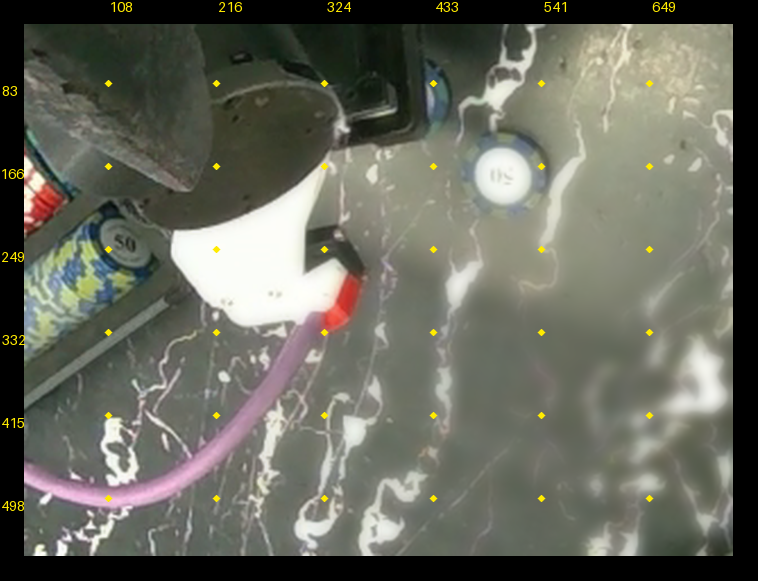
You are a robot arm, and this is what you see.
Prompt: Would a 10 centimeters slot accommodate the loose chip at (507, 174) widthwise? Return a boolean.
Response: true

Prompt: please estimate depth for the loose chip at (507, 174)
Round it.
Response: 45 centimeters

